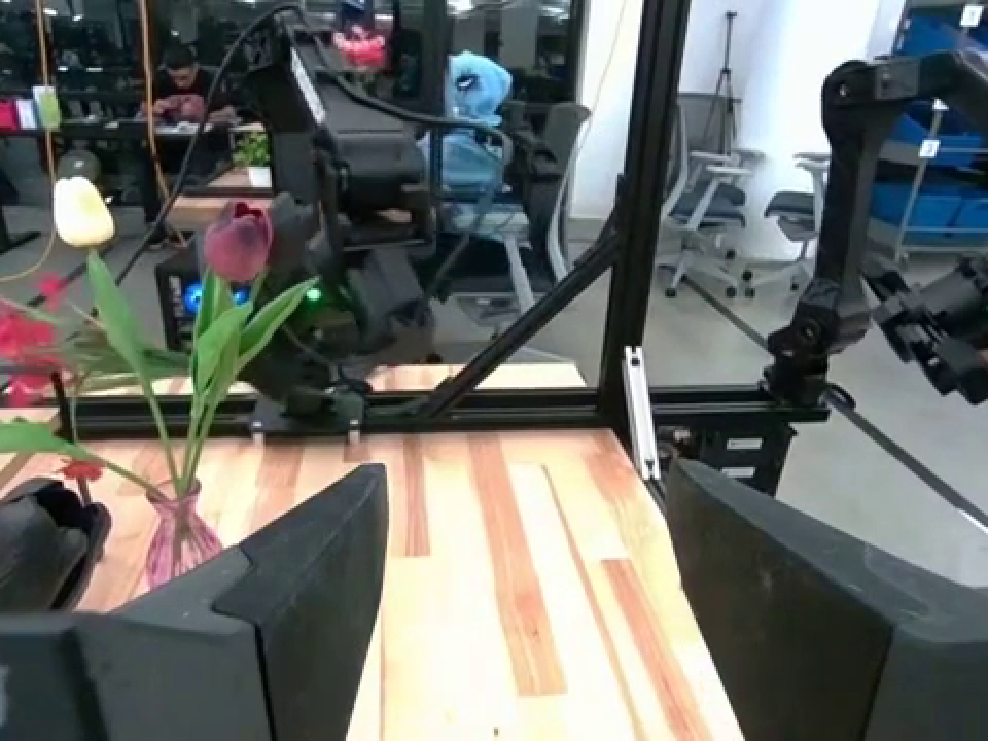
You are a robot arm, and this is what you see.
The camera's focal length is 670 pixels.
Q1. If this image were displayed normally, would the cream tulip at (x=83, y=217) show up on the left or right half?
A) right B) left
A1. B

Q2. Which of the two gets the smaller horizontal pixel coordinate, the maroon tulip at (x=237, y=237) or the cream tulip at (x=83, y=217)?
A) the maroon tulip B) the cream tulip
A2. B

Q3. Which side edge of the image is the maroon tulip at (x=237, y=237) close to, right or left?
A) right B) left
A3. B

